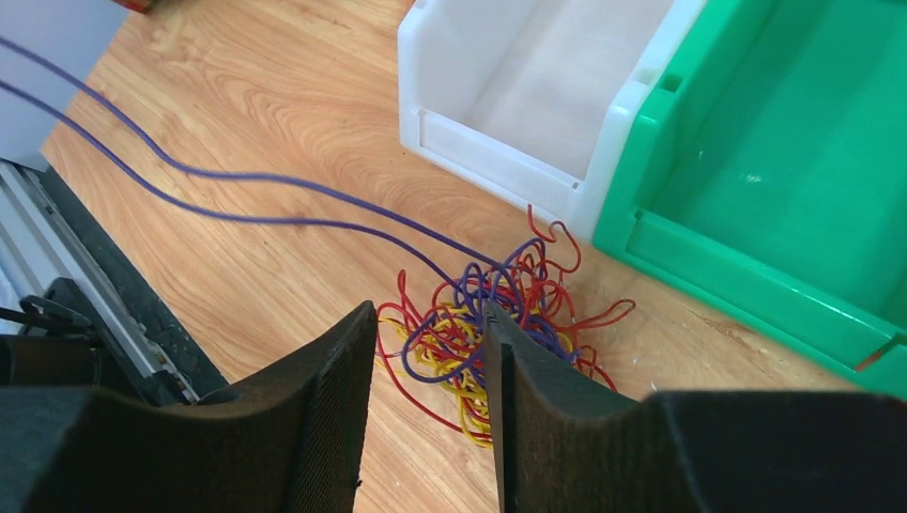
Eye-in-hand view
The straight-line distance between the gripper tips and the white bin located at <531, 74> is 7 inches.
